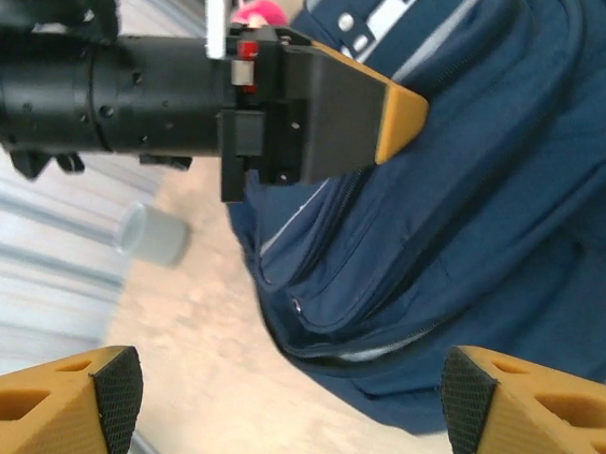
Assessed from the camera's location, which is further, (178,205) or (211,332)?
(178,205)

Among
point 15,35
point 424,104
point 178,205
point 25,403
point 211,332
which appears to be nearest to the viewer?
point 25,403

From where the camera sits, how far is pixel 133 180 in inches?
29.95

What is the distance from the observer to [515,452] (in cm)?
6.8

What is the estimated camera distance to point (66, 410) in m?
0.065

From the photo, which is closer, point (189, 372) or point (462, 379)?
point (462, 379)

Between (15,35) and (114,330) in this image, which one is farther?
(114,330)

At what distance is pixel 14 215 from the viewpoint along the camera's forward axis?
644 millimetres

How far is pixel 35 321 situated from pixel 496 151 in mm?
736

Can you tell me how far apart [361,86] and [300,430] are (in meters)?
0.288

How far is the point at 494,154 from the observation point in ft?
0.619

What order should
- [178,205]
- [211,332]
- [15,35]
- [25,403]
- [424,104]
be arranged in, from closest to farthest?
1. [25,403]
2. [15,35]
3. [424,104]
4. [211,332]
5. [178,205]

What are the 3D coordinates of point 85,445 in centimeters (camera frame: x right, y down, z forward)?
(-3.7, 3.7, 7.2)

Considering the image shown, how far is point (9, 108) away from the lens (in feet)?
0.542

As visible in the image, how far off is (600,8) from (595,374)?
0.179m

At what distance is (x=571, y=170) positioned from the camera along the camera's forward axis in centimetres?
18.4

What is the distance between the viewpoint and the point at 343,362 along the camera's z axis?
267mm

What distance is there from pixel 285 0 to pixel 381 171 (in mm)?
528

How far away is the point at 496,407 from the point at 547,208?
147 millimetres

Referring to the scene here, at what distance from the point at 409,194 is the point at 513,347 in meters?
0.097

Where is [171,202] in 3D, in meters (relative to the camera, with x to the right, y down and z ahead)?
(-0.216, -0.041, 0.686)

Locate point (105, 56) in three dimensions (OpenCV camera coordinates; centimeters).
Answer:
(-7.9, -6.9, 16.5)

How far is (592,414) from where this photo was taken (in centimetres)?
7.2
